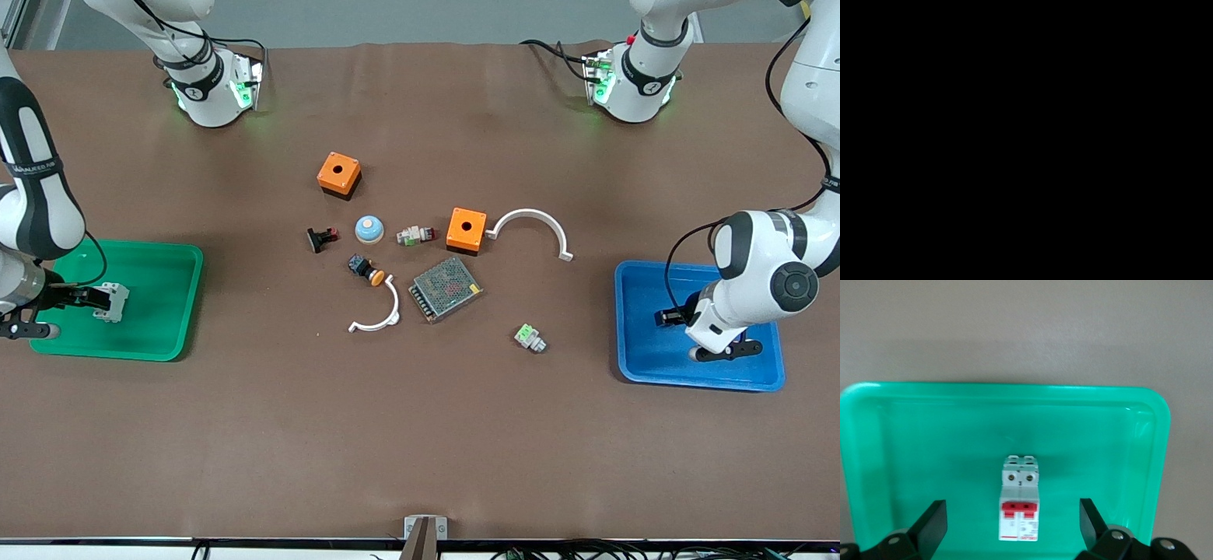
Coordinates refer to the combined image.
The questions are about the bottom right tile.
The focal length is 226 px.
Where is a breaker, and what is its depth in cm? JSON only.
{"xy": [1021, 507], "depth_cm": 20.2}
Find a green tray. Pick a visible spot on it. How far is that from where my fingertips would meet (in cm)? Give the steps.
Where the fingertips would meet: at (1012, 503), depth ≈ 16.4 cm
Green tray: at (881, 431), depth ≈ 25.0 cm
Forward = object depth − fingertip depth = 25.0 − 16.4 = 8.6 cm
Right of the fingertips ≈ -15.3 cm
Down from the fingertips ≈ -4.7 cm
Distance = √(forward² + right² + down²) = √(8.6² + (-15.3)² + (-4.7)²) = 18.2 cm
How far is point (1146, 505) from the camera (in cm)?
24.6
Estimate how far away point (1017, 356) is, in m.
0.24
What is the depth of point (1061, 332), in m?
0.23
